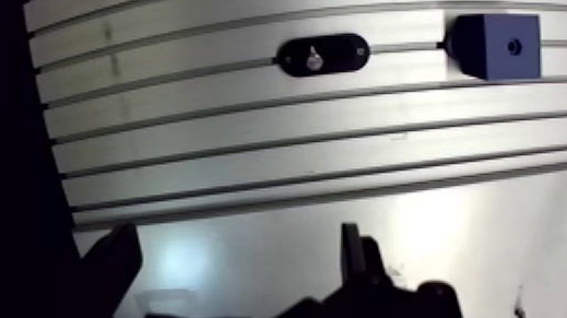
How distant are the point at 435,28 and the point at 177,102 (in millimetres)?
323

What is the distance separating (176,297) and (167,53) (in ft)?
1.098

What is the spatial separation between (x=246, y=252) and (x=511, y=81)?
0.417 meters

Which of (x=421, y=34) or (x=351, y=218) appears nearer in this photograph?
(x=421, y=34)

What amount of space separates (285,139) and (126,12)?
25.4cm

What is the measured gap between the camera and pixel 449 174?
1.704 feet

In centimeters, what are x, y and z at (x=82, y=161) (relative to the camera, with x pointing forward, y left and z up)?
(51.9, 27.1, 0.0)

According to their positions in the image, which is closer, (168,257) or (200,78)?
(200,78)

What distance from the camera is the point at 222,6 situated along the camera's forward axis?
0.461 meters

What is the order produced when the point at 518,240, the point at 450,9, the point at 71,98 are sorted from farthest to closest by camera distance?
the point at 518,240 > the point at 71,98 > the point at 450,9

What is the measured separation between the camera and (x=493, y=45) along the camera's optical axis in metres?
0.401

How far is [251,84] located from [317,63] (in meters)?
0.092

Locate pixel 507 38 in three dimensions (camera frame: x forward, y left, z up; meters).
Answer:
(0.398, -0.242, 0.136)

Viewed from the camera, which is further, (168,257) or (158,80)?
(168,257)

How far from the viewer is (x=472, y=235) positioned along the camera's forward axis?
534 mm

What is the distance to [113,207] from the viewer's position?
1.776 feet

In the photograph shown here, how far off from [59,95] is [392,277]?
0.512 metres

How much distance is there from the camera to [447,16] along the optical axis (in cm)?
46.0

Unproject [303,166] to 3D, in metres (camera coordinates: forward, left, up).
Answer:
(0.518, -0.024, -0.009)

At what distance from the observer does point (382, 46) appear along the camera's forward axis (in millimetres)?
479

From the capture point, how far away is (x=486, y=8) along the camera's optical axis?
1.495 ft

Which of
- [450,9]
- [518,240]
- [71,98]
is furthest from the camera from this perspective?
[518,240]

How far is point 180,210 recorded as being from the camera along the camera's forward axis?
537 mm
